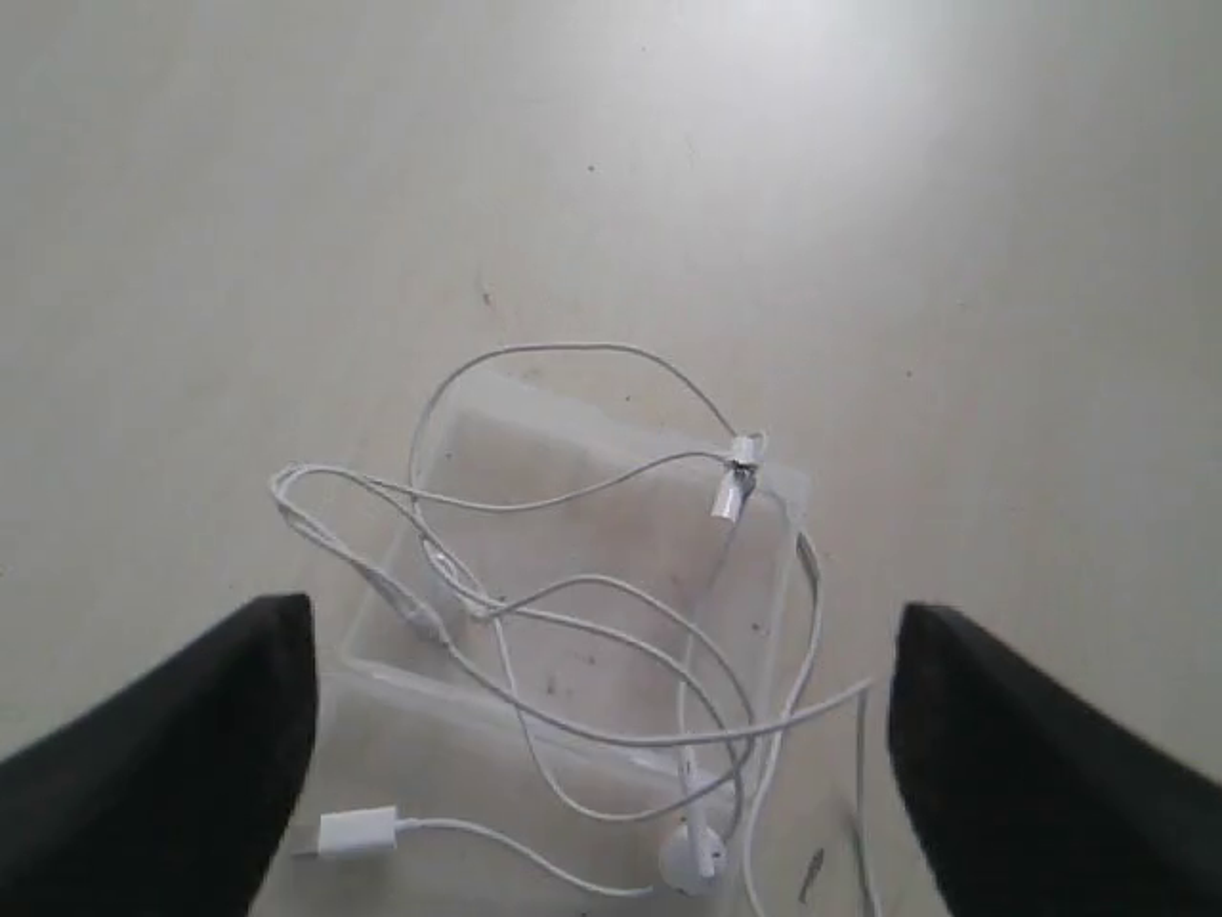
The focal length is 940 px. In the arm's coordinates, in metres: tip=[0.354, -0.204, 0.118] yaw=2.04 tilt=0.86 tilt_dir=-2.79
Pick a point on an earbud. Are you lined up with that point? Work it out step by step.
Earbud: pixel (697, 856)
Spot straight below the gripper: (536, 800)
Error right in the image ≈ 0.041 m
Error up in the image ≈ -0.013 m
Image right, in the arm's axes = (cos(yaw), sin(yaw)) = (cos(2.04), sin(2.04)) = (-0.452, 0.892)
Image up, in the arm's axes = (-sin(yaw), cos(yaw)) = (-0.892, -0.452)
Move = error right × image right + error up × image up = 0.041 × (-0.452, 0.892) + (-0.013) × (-0.892, -0.452) = (-0.007, 0.042) m
Target = tip + move = (0.354, -0.204) + (-0.007, 0.042) = (0.347, -0.162) m
Length of the move = √((-0.007)² + 0.042²) = 0.043 m
Lined up (within 0.02 m)? 0.043 ≥ 0.02, so no
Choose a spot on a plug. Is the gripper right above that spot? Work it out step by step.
Plug: pixel (359, 831)
Spot straight below the gripper: (536, 800)
Error right in the image ≈ -0.043 m
Error up in the image ≈ -0.009 m
Image right, in the arm's axes = (cos(yaw), sin(yaw)) = (cos(2.04), sin(2.04)) = (-0.452, 0.892)
Image up, in the arm's axes = (-sin(yaw), cos(yaw)) = (-0.892, -0.452)
Move = error right × image right + error up × image up = -0.043 × (-0.452, 0.892) + (-0.009) × (-0.892, -0.452) = (0.027, -0.034) m
Target = tip + move = (0.354, -0.204) + (0.027, -0.034) = (0.381, -0.238) m
Length of the move = √(0.027² + (-0.034)²) = 0.043 m
Lined up (within 0.02 m)? 0.043 ≥ 0.02, so no
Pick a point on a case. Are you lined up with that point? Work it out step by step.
Case: pixel (631, 516)
Spot straight below the gripper: (536, 800)
Error right in the image ≈ 0.025 m
Error up in the image ≈ 0.079 m
Image right, in the arm's axes = (cos(yaw), sin(yaw)) = (cos(2.04), sin(2.04)) = (-0.452, 0.892)
Image up, in the arm's axes = (-sin(yaw), cos(yaw)) = (-0.892, -0.452)
Move = error right × image right + error up × image up = 0.025 × (-0.452, 0.892) + 0.079 × (-0.892, -0.452) = (-0.082, -0.013) m
Target = tip + move = (0.354, -0.204) + (-0.082, -0.013) = (0.272, -0.217) m
Length of the move = √((-0.082)² + (-0.013)²) = 0.083 m
Lined up (within 0.02 m)? 0.083 ≥ 0.02, so no
